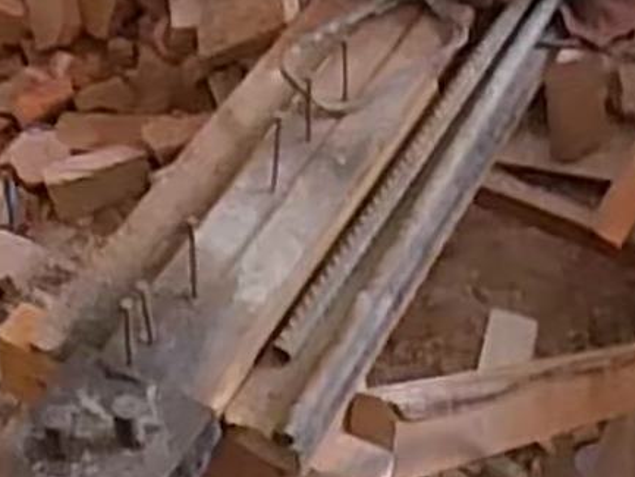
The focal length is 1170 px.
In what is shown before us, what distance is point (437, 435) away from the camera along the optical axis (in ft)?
2.666

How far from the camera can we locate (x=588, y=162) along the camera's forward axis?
74.66 inches

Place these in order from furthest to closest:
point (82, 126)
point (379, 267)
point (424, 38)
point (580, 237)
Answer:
point (82, 126) → point (580, 237) → point (424, 38) → point (379, 267)

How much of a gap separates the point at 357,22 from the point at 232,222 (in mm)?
220

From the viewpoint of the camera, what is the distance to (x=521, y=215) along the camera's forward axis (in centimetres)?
183.8

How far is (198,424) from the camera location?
2.317 ft

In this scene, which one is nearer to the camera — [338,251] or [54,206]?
[338,251]

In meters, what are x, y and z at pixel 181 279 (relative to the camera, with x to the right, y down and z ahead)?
(-0.088, 0.026, 0.769)

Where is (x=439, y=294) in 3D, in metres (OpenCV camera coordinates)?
(0.184, 0.084, 1.764)

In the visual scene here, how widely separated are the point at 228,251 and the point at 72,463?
175 mm

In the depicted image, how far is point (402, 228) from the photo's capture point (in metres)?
0.811

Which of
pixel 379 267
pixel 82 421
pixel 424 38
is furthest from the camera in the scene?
pixel 424 38

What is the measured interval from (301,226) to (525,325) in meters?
1.015

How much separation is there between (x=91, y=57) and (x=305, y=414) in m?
1.470

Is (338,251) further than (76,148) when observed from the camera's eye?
No

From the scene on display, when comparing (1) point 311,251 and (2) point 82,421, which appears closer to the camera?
(2) point 82,421

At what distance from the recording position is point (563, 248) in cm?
182.2

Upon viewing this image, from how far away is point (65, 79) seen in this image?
204.4 centimetres

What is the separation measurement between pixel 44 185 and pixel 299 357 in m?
1.223

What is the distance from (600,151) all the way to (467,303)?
366 millimetres

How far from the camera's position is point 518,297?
183.8cm

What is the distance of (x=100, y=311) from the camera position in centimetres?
79.3

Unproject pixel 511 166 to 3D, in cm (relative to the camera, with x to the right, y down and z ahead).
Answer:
(29.9, -11.1, 179.2)
